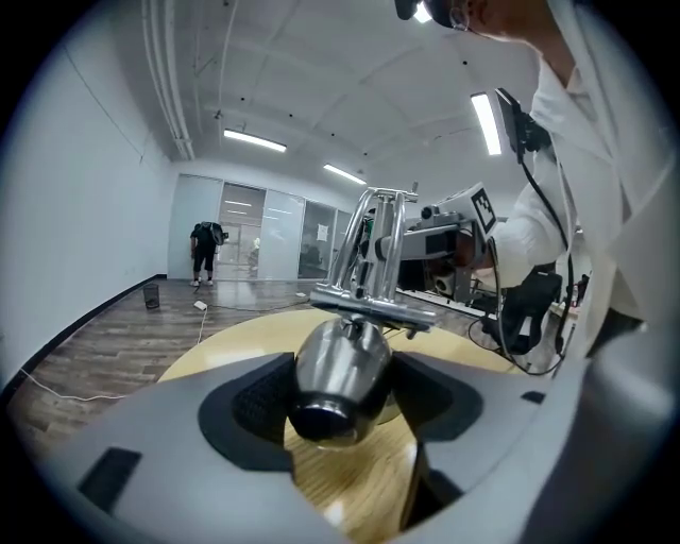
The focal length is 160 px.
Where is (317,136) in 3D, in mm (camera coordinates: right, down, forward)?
(-598, -3248, 3096)

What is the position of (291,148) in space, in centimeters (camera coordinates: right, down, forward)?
(-137.7, -341.2, 360.4)

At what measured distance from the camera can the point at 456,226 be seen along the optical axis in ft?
0.534

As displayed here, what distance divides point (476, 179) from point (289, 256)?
5.197m

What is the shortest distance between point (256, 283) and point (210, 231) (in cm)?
159.6

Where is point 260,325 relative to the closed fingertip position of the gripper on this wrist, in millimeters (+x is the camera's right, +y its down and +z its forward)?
(-186, 61, 210)

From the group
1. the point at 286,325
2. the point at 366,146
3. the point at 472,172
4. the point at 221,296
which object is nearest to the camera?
the point at 286,325

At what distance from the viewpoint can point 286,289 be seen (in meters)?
3.492

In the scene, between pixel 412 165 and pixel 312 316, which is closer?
pixel 312 316

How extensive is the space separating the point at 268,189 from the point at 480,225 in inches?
184.51

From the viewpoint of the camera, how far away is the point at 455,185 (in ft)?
10.476

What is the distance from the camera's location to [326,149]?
3578 millimetres

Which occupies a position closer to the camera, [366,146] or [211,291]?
[211,291]

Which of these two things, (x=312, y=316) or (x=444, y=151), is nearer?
(x=312, y=316)

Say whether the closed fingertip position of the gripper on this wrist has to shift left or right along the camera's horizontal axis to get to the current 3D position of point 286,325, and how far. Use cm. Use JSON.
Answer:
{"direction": "left", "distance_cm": 13.6}

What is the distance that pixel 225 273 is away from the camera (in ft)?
11.374

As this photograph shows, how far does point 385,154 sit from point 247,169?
3.630m

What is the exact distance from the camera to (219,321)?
1552 mm

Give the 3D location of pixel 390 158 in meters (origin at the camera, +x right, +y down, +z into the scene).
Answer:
(1.345, -3.228, 3.849)

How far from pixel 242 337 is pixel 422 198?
4984mm

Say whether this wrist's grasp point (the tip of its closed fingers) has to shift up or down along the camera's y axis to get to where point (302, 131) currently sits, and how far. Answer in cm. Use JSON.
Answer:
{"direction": "up", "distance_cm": 328.1}

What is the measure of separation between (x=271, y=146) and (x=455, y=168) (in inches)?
164.38

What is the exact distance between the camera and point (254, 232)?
375.4cm

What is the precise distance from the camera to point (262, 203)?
3.747 m

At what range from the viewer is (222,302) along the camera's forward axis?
2.123m

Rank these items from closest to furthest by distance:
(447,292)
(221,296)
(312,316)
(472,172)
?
(447,292) < (312,316) < (221,296) < (472,172)

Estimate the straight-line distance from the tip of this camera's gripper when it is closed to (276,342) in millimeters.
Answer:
220
